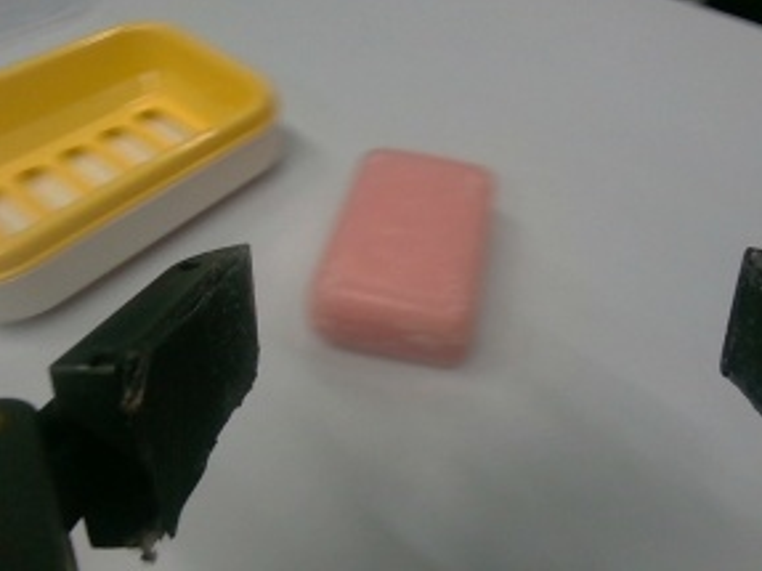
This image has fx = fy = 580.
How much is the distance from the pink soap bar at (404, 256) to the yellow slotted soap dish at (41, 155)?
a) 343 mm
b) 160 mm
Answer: b) 160 mm
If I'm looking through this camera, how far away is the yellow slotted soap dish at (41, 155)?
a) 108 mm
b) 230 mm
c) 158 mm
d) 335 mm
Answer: b) 230 mm
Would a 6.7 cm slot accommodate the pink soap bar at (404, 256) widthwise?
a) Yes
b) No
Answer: a) Yes
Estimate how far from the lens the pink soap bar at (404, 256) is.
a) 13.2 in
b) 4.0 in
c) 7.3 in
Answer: c) 7.3 in
